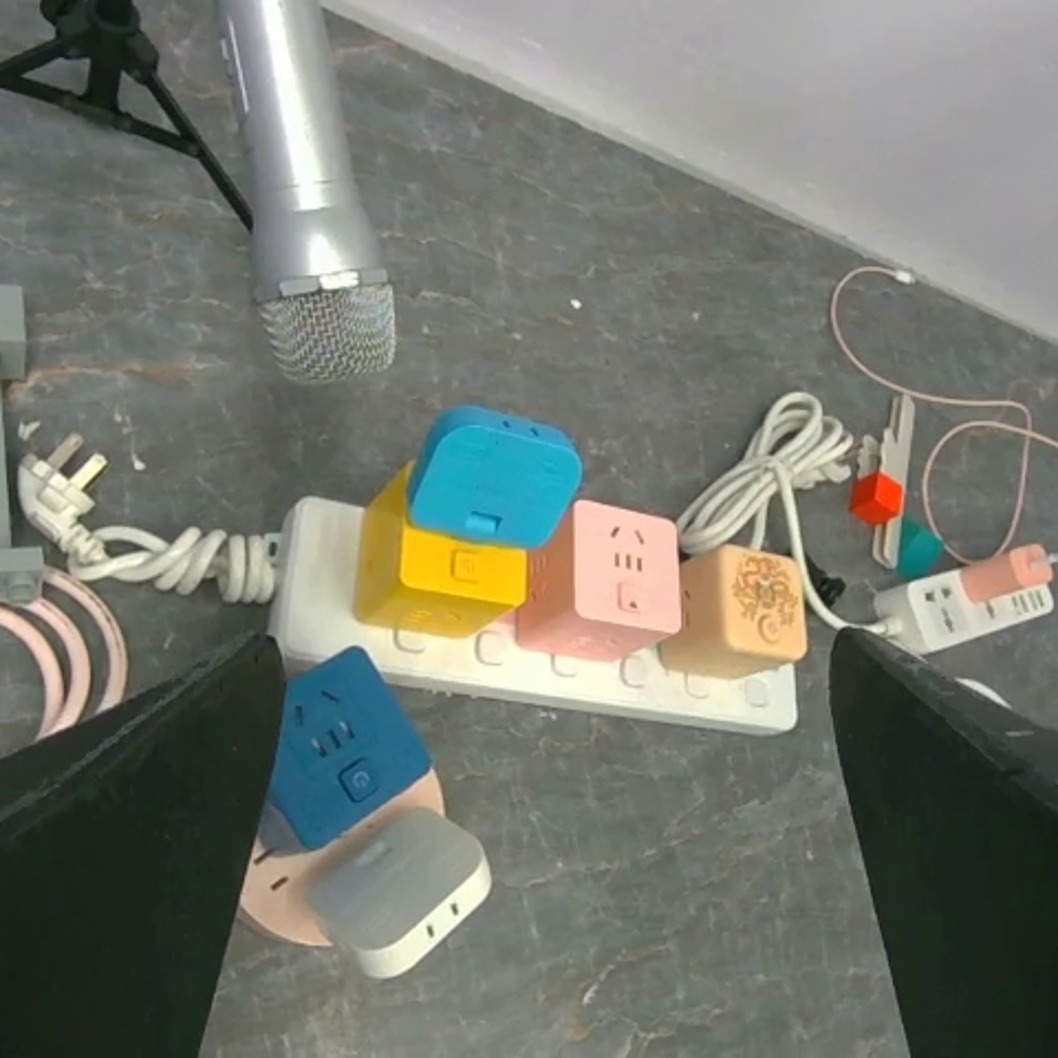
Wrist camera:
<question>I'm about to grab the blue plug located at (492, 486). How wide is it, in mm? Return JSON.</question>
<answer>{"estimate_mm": 68}</answer>
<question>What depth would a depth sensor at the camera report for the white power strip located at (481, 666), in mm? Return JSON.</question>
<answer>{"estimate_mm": 463}</answer>
